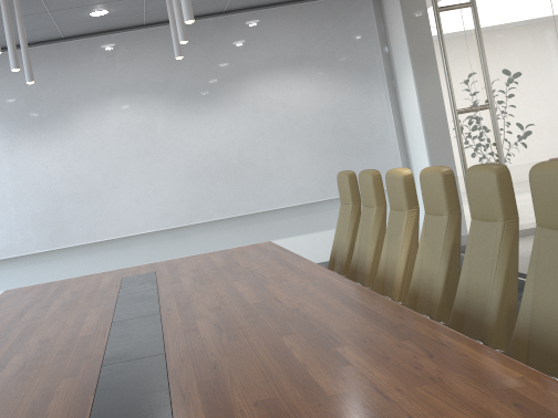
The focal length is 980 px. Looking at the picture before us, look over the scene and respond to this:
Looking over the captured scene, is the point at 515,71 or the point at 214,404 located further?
the point at 515,71

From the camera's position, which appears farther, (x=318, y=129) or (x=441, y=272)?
(x=318, y=129)

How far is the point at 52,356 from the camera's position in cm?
444

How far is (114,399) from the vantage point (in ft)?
10.9

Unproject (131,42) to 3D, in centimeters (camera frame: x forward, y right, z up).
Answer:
(1186, -181, 204)

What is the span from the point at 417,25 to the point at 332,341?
308 inches

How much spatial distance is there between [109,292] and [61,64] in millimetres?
5751

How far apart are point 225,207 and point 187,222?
50 centimetres

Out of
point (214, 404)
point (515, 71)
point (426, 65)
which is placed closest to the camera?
point (214, 404)

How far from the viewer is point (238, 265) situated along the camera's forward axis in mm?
6967

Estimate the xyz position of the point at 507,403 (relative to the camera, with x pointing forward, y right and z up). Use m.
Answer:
(2.53, 0.57, -0.49)

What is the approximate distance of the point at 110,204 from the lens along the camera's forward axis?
39.0 ft

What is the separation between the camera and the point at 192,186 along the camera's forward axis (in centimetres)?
1201

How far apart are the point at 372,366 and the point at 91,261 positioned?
30.4 ft

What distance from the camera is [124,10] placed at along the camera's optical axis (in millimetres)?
10699

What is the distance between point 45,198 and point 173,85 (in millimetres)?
2067

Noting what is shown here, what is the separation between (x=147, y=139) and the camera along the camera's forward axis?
11.9m

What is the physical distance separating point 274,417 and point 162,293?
3420 millimetres

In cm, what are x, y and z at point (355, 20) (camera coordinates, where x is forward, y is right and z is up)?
(1223, 96, 236)

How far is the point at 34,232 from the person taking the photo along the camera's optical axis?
11774 millimetres

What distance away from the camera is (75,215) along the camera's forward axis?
11.8 meters

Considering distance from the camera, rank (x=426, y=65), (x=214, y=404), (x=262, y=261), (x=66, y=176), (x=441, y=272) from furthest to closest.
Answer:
(x=66, y=176), (x=426, y=65), (x=262, y=261), (x=441, y=272), (x=214, y=404)
